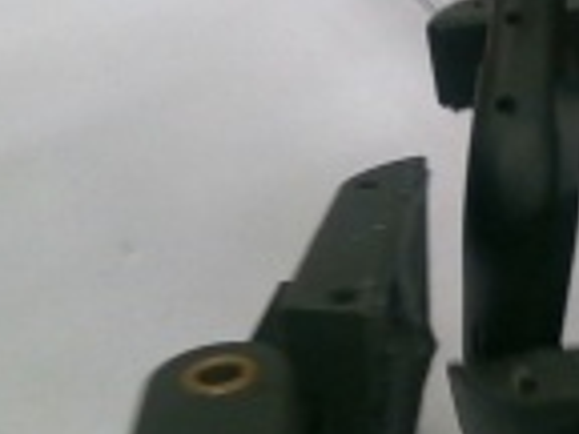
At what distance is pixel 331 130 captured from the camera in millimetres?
331

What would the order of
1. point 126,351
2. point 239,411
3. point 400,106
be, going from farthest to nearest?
point 400,106 → point 126,351 → point 239,411

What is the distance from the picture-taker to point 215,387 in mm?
70

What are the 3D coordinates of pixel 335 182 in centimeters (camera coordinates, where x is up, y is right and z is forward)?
(1.2, 1.8, 32.0)

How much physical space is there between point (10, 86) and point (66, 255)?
0.063 meters

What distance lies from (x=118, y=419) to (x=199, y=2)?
0.531 feet

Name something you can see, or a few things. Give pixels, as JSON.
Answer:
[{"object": "case", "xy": [520, 239]}]

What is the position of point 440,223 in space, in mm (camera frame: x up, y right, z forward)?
(-2, 56, 323)

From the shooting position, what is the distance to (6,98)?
30.7 cm

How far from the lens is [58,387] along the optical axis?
0.265 metres

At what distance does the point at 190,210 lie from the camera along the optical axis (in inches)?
11.89

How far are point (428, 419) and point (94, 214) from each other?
0.406 feet

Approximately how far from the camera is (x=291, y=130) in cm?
32.7

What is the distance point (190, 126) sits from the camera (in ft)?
1.045

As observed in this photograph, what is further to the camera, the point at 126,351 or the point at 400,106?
the point at 400,106

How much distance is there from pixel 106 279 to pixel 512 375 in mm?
190

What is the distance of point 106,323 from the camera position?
277 mm
